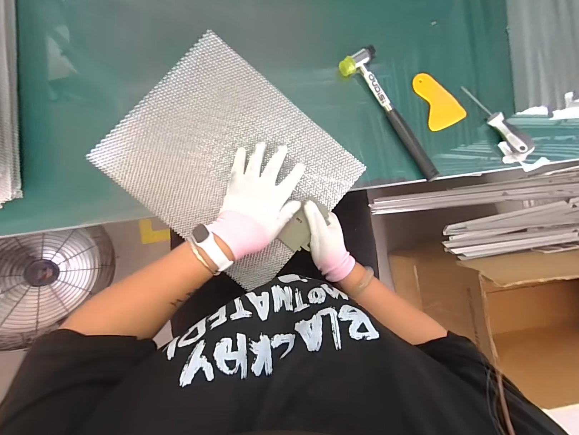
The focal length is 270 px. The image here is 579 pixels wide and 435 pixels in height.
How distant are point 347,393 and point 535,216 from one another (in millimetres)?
730

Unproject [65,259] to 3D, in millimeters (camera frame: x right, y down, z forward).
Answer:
(-710, 133, 856)

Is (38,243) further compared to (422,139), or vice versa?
(38,243)

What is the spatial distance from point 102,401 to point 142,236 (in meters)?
0.998

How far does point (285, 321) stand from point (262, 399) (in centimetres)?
8.3

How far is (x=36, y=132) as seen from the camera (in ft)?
1.987

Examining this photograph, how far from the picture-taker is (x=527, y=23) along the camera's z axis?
0.447m

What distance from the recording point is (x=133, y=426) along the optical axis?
0.200 m

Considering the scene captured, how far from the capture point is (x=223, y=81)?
428mm

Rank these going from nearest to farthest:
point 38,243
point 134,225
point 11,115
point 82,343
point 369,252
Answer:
point 82,343 → point 11,115 → point 369,252 → point 38,243 → point 134,225

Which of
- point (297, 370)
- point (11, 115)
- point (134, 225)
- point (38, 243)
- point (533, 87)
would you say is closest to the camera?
point (297, 370)

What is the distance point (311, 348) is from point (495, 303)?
1.021 metres

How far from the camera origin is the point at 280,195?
0.409 metres

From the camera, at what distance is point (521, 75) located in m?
0.462

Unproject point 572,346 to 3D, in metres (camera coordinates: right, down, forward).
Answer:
(0.841, 0.382, 0.801)

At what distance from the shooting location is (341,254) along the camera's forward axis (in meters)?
0.429

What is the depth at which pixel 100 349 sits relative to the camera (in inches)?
11.83

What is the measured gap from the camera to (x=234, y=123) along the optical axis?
430 millimetres

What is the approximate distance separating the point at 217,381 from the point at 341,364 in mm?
113

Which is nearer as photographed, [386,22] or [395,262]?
[386,22]

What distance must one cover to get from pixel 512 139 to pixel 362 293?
36.1 centimetres

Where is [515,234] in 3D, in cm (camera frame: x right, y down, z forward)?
(56.5, 4.2, 67.3)

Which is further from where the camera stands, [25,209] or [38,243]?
[38,243]
